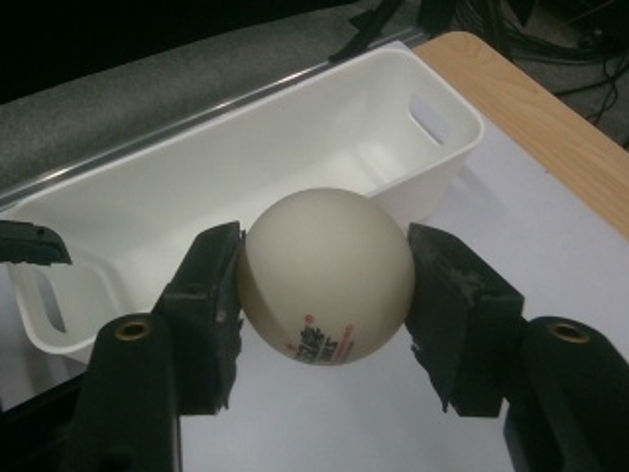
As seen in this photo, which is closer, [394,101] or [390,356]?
[390,356]

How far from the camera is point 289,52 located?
1383mm

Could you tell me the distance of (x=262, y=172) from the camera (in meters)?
0.321

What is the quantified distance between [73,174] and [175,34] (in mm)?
494

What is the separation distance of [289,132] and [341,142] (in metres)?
0.062

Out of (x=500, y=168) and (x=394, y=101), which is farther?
(x=500, y=168)

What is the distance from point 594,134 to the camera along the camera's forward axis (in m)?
0.419

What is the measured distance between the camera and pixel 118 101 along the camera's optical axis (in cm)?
125.9

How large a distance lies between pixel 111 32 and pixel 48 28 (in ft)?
0.498

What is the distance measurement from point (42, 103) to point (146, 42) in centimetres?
39.7

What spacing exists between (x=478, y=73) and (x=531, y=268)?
23.3 centimetres

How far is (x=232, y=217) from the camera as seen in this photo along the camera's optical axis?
0.332m

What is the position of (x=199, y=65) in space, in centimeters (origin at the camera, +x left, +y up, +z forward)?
(36.9, 54.5, 133.8)

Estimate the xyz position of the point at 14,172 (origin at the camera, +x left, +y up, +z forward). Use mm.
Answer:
(845, 181, 1131)

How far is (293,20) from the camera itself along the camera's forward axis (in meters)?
1.451

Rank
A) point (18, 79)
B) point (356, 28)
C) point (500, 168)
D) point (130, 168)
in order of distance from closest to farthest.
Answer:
point (130, 168)
point (500, 168)
point (18, 79)
point (356, 28)

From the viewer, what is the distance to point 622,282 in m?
0.323

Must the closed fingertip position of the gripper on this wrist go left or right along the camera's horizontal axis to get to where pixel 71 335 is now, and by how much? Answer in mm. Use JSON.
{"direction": "left", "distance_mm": 135}

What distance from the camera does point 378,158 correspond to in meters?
0.361

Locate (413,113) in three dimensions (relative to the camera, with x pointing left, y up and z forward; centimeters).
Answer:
(-7.3, 9.1, 32.3)

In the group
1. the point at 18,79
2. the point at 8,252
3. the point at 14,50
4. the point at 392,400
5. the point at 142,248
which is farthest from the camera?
the point at 18,79

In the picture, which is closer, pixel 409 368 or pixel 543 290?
pixel 409 368

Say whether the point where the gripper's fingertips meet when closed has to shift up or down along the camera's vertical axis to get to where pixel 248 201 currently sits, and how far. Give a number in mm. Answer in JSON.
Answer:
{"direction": "up", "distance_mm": 36}

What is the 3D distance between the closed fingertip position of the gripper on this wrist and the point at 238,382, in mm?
190

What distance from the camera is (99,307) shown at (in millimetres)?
272

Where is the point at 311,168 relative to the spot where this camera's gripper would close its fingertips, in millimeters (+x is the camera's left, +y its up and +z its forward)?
(3, 64, 239)

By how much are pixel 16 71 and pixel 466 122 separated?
1.201 meters
